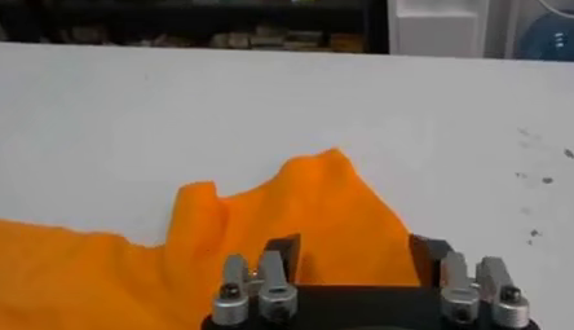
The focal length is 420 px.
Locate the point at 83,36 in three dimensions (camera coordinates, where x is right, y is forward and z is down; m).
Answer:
(-0.988, 2.162, -0.629)

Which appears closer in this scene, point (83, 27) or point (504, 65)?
point (504, 65)

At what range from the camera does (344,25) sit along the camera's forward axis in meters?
1.68

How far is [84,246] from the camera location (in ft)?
0.90

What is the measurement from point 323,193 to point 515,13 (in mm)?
1308

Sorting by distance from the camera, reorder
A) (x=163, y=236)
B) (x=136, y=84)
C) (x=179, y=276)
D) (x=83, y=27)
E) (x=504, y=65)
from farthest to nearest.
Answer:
1. (x=83, y=27)
2. (x=136, y=84)
3. (x=504, y=65)
4. (x=163, y=236)
5. (x=179, y=276)

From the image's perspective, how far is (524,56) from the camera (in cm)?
134.8

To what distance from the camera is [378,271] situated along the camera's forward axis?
0.724 feet

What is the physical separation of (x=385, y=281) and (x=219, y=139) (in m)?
0.18

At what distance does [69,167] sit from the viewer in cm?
34.6

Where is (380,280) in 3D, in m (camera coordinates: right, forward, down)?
(0.049, 0.218, 0.059)

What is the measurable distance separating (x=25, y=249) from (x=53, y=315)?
6.4 cm

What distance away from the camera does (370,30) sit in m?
1.45

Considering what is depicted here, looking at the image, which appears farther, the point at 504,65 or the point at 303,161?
the point at 504,65

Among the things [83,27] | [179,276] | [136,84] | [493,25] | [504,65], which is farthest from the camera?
[83,27]

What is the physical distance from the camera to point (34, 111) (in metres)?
0.43

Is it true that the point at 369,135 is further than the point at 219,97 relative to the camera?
No

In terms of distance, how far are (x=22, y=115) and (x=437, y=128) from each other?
0.38 m

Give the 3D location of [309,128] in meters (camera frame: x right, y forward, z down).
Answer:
(0.018, 0.326, -0.028)

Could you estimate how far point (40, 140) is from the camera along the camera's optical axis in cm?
38.5

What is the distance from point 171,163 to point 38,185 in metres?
0.10

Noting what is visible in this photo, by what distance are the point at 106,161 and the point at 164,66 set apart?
15.0 cm

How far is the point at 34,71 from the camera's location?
1.647 feet
